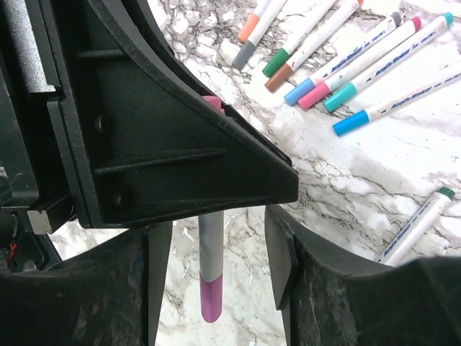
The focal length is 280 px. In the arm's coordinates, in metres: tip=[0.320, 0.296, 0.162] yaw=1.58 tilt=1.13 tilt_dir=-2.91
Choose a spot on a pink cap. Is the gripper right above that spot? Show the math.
Pink cap: pixel (320, 91)
Going straight down, the gripper lands at: (218, 209)
Error right in the picture ≈ 0.045 m
Error up in the picture ≈ 0.120 m
Picture right, in the arm's axes = (cos(yaw), sin(yaw)) = (cos(1.58), sin(1.58)) = (-0.009, 1.000)
Picture up, in the arm's axes = (-sin(yaw), cos(yaw)) = (-1.000, -0.009)
Move = error right × picture right + error up × picture up = 0.045 × (-0.009, 1.000) + 0.120 × (-1.000, -0.009) = (-0.120, 0.044) m
Target = tip + move = (0.320, 0.296) + (-0.120, 0.044) = (0.200, 0.340) m
Length of the move = √((-0.120)² + 0.044²) = 0.128 m
Lined up (within 0.02 m)? 0.128 ≥ 0.02, so no
